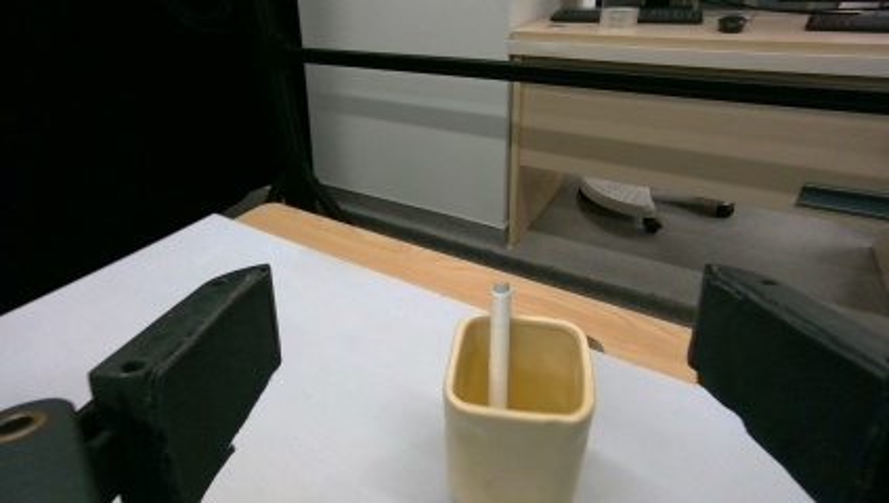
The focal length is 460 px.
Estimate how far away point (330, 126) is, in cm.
188.2
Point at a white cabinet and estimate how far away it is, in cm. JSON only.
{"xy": [409, 116], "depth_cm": 165.9}
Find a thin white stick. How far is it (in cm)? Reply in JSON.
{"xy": [500, 344], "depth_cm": 28.6}
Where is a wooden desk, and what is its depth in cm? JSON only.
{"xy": [711, 116], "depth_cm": 119.7}
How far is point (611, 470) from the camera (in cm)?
32.1
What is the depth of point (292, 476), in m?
0.327
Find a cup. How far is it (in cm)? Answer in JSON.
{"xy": [516, 430], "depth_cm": 23.8}
